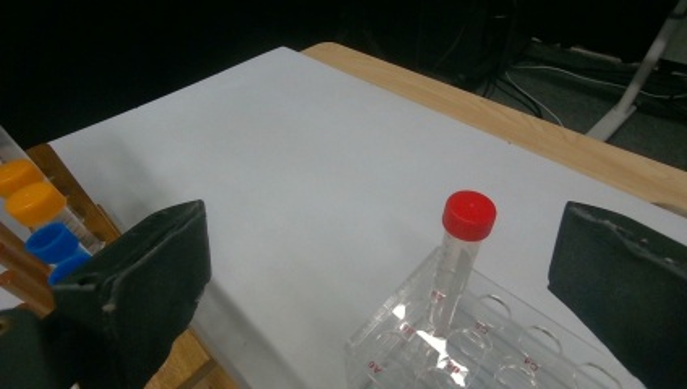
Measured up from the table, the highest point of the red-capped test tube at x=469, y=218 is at 12.7 centimeters.
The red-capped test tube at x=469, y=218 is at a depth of 14.3 centimeters.
